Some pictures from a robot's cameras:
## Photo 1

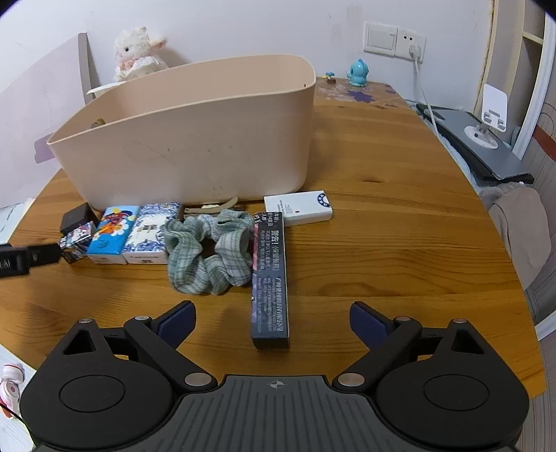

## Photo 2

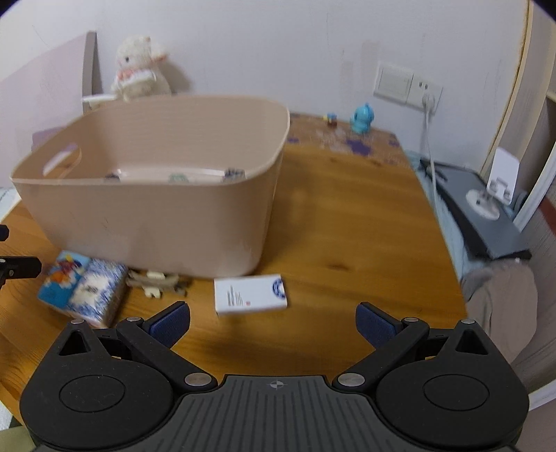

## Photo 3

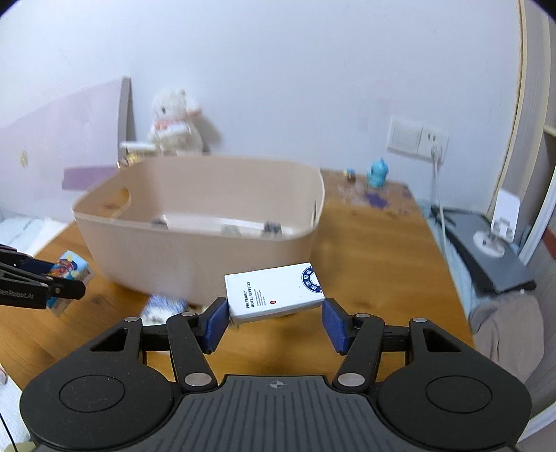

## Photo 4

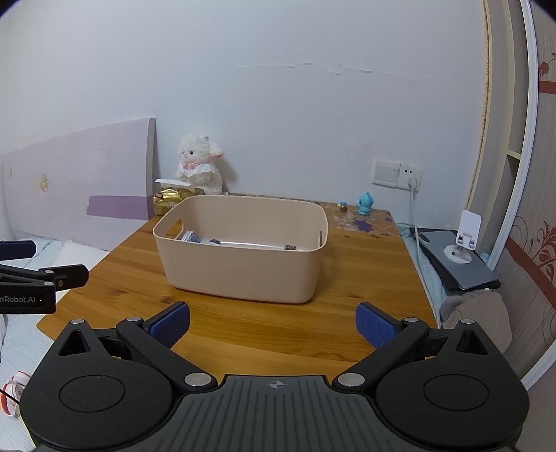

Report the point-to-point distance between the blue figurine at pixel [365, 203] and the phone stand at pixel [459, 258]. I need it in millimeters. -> Approx. 346 millimeters
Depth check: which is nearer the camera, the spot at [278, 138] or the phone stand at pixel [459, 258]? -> The phone stand at pixel [459, 258]
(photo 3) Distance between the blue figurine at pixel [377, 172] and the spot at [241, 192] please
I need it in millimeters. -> Approx. 367 millimeters
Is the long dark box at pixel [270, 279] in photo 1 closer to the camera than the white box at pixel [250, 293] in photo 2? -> Yes
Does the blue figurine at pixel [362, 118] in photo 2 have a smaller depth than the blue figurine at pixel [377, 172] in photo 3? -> Yes
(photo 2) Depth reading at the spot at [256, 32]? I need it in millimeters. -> Approx. 446 millimeters
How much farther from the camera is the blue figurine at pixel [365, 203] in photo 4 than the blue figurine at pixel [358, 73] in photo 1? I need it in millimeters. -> 275 millimeters
